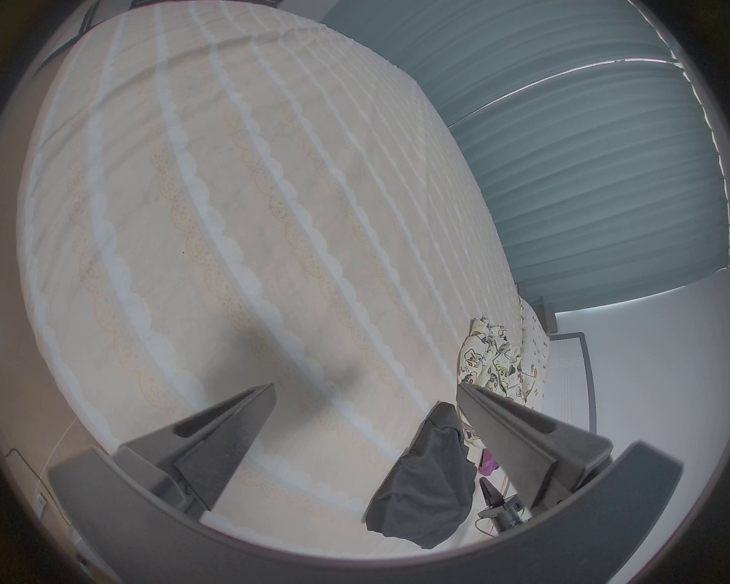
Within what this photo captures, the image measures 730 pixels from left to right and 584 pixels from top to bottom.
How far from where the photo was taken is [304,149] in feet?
0.61

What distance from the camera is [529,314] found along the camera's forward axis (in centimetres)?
100.8

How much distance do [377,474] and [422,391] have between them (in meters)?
0.12

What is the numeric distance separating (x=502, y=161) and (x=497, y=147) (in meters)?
0.10

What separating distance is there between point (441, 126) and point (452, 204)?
2.029 ft

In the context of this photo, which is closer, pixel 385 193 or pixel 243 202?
pixel 243 202

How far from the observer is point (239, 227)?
0.436 feet

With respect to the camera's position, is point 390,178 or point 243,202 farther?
point 390,178

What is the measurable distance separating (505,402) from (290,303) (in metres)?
0.15

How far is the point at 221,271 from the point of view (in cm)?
12.0

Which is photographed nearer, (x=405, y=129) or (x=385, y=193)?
(x=385, y=193)

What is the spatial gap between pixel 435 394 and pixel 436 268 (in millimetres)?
207

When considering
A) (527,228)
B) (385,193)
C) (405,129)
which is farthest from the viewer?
(527,228)

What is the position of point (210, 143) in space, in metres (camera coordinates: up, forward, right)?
(0.129, 0.118, -0.132)

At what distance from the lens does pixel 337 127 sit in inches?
8.95

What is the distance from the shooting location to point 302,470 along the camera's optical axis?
124 millimetres

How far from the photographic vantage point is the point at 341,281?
19.1cm

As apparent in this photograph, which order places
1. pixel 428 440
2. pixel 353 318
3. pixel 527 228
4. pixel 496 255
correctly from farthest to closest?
pixel 527 228
pixel 496 255
pixel 428 440
pixel 353 318

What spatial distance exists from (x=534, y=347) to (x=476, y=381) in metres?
0.88

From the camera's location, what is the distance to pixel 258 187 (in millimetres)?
147

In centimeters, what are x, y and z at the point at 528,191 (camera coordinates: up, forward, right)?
(67.9, 98.8, 111.5)

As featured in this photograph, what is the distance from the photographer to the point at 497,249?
0.86 metres

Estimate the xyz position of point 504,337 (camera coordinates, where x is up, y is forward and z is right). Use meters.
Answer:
(-0.130, 0.485, 0.406)
